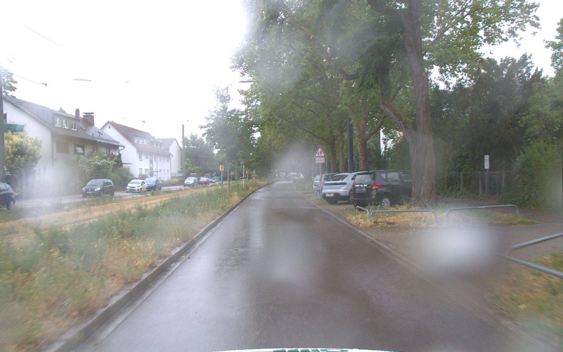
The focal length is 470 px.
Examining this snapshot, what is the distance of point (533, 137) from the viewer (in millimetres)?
19373

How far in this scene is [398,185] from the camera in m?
19.3

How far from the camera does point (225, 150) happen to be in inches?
1256

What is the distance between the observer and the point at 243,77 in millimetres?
28981

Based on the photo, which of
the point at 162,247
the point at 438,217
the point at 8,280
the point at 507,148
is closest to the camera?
the point at 8,280

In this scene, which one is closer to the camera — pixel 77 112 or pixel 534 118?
pixel 534 118

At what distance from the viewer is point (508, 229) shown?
11.7 metres

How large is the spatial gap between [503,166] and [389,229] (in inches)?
461

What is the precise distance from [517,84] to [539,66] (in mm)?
2083

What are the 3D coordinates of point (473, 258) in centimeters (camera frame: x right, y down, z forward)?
(335, 146, 848)

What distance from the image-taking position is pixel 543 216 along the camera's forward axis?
1349 centimetres

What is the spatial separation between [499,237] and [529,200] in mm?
7935

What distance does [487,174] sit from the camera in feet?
67.6

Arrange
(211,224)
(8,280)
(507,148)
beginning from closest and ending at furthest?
(8,280) < (211,224) < (507,148)

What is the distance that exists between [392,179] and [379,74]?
163 inches

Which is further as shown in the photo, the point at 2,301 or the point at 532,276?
the point at 532,276

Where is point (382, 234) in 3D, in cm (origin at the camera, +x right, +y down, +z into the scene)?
(244, 148, 1196)

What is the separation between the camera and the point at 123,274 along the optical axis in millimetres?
6220

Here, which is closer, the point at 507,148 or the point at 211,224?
the point at 211,224

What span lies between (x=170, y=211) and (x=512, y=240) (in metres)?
10.5

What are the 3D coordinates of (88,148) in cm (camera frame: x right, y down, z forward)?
(-2591, -303, 6214)

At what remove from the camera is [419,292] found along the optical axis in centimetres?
636

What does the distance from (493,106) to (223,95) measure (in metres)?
16.7
